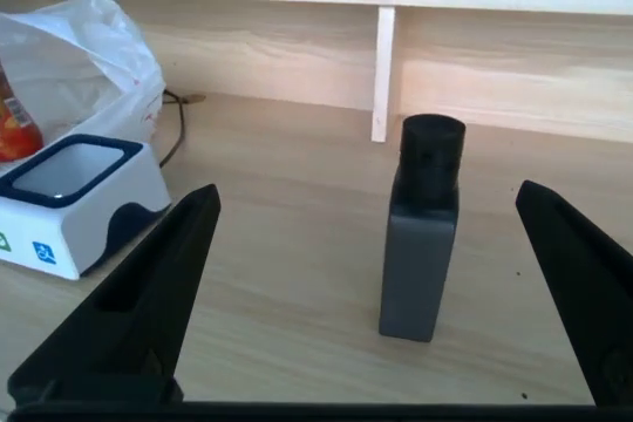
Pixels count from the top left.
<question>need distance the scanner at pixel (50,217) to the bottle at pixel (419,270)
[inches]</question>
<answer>10.2</answer>
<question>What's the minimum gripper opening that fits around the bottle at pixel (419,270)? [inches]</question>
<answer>1.3</answer>
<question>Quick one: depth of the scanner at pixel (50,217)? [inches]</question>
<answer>10.8</answer>
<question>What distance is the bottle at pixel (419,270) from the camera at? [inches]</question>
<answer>8.1</answer>
